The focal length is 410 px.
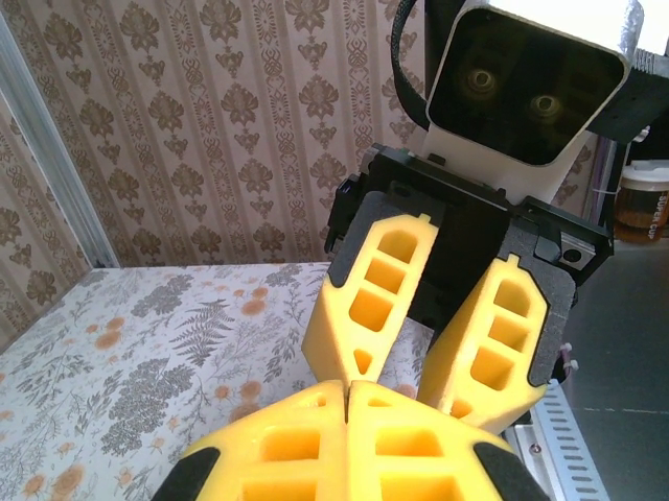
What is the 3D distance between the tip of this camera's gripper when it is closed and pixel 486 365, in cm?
4.6

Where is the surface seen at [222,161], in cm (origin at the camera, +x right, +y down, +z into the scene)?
(-22.0, -17.1, 77.2)

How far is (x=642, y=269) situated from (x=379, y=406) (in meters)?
0.77

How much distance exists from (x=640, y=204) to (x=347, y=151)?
50.5 cm

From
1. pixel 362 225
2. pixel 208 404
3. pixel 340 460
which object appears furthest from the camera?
pixel 208 404

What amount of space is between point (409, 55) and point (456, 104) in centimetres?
55.2

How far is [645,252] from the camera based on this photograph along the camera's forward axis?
0.70 metres

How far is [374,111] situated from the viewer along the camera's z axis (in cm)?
68.8

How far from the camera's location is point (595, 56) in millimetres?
95

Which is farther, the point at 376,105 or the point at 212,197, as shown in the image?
the point at 212,197

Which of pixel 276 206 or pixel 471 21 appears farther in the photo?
pixel 276 206

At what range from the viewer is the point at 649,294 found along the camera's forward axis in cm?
61.2

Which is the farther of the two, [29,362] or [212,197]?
[212,197]

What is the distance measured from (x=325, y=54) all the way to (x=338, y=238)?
1.856ft

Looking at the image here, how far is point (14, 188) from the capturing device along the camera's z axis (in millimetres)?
732

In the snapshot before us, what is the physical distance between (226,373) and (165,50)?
21.08 inches

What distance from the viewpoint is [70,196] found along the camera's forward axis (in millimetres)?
831

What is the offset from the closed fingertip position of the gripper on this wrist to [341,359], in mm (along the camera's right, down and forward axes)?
(-1, -6, 13)

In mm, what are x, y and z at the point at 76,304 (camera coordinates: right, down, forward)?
(-489, 100, 756)

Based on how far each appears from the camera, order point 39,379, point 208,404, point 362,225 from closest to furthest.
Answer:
point 362,225 < point 208,404 < point 39,379

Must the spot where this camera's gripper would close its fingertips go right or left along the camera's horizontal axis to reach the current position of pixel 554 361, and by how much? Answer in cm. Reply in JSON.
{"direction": "right", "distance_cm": 6.0}

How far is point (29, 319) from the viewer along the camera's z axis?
0.76m

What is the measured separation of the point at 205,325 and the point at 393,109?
0.48 metres

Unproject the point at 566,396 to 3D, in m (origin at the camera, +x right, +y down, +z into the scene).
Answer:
(0.272, 0.173, 0.482)

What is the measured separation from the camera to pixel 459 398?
105 mm

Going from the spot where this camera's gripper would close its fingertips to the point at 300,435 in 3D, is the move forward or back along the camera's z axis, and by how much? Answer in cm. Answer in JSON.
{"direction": "back", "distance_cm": 2.1}

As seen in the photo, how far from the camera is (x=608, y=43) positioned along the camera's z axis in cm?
9.3
